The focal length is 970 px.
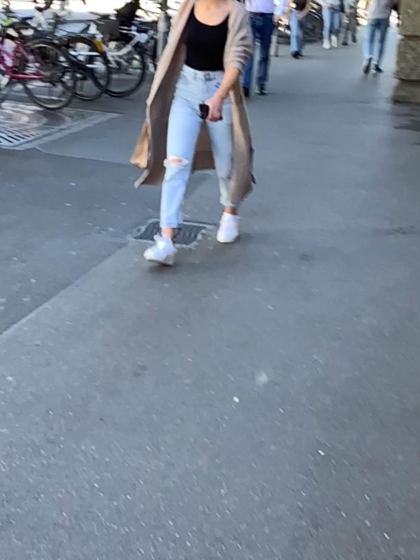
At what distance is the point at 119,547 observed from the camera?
2.47m

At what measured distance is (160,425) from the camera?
3.12 meters

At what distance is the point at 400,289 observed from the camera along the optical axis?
4.56 metres

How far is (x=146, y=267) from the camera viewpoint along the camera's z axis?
190 inches

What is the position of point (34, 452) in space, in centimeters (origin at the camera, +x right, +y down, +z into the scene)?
(-52, 50, 290)

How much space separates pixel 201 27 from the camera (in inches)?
186

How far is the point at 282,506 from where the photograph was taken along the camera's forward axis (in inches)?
106

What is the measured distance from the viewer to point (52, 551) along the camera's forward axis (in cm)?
243

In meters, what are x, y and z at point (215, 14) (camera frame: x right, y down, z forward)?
(0.02, -1.31, 4.68)

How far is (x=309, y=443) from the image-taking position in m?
3.04

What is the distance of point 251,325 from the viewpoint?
407cm

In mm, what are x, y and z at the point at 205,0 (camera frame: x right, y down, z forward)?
(-21, -1371, 4660)
